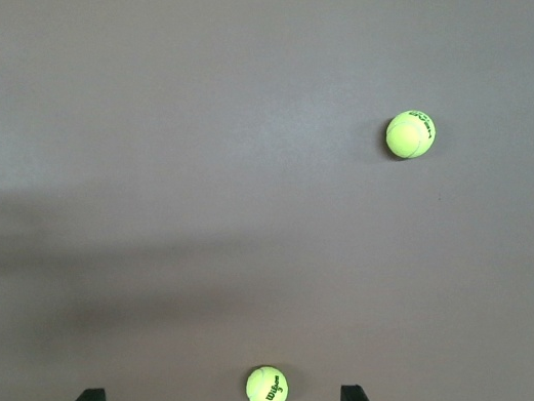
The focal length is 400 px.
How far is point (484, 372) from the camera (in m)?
0.677
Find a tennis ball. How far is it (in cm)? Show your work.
Position in the image: (410, 130)
Edge pixels: (411, 111), (411, 157)
Apparent size = 157 - 111 = 46 px
True size ~ 6.4 cm
Depth = focal length * true size / apparent size = 400 * 6.4 / 46 = 55.7 cm
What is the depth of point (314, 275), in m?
0.651
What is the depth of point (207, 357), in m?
0.680
